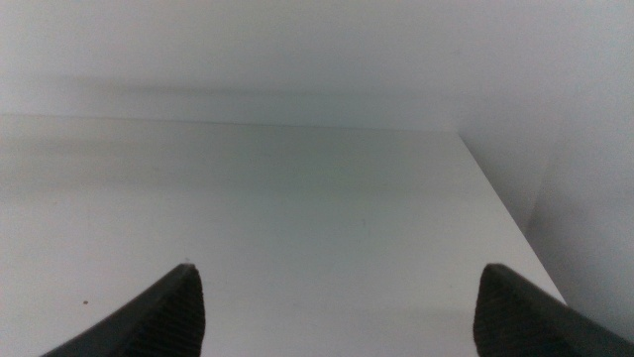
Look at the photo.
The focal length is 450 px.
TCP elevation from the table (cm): 15.6
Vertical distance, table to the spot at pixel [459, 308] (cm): 0.0
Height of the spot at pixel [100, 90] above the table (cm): 4.6
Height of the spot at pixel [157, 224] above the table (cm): 0.0
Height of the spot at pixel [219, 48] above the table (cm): 11.0
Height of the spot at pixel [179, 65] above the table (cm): 8.5
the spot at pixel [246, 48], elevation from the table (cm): 11.1
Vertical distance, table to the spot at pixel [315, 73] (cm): 8.3
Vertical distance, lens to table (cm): 24.0
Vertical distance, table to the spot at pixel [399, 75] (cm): 8.4
